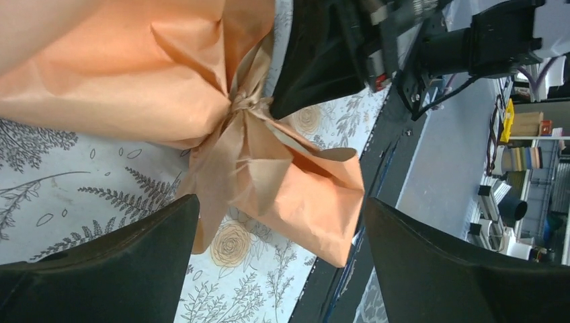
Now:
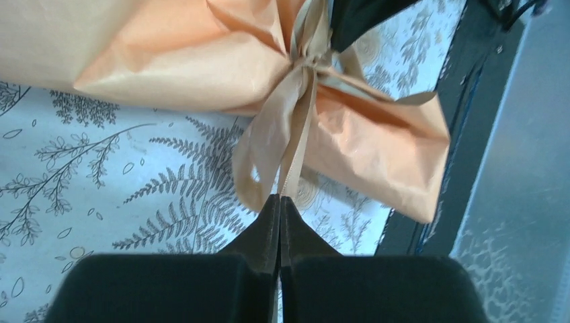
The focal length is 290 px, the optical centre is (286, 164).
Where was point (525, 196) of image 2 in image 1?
hidden
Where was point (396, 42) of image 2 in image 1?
[333, 116]
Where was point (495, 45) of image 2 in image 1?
[406, 129]
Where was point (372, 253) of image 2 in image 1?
[291, 309]
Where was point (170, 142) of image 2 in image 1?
[103, 192]
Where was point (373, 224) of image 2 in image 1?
[295, 281]
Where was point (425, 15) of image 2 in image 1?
[358, 96]
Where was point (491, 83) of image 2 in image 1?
[401, 158]
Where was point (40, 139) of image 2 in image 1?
out of view
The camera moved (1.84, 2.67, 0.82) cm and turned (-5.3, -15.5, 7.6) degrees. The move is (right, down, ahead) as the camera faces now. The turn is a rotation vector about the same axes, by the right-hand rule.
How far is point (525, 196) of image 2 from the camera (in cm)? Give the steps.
In image 1: hidden, so can't triangulate
Depth ≈ 42.5 cm
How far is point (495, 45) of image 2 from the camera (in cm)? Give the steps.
In image 1: (406, 129)
Lens distortion: small
Corrected for the turn = (406, 129) rotated by (5.3, 15.5, -7.6) degrees = (507, 68)
Shift in y = 68 − 45 = 23 px
Pixels from centre = 68 − 164 = -96 px
Depth = (focal length × move down − pixels from centre × move ahead) ÷ shift = (290 × 2.67 − (-96) × 0.82) ÷ 23 = (774.3 − (-78.72)) ÷ 23 = 853.02 ÷ 23 = 37.1 cm
